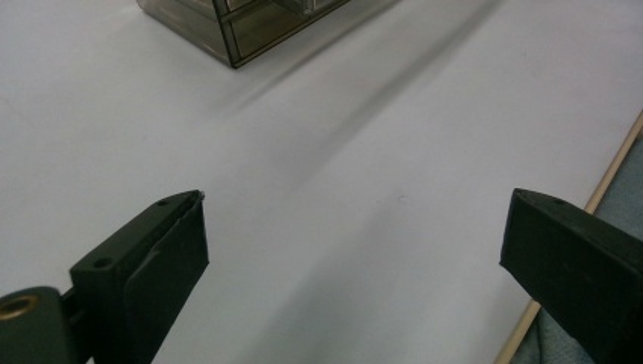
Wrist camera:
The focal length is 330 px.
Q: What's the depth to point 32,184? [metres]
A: 0.187 m.
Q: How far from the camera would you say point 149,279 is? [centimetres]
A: 6.6 cm.
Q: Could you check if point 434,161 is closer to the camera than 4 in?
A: No.
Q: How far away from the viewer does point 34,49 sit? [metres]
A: 0.259 m.
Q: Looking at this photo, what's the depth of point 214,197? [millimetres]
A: 179 mm.
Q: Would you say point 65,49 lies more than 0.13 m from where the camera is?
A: Yes.
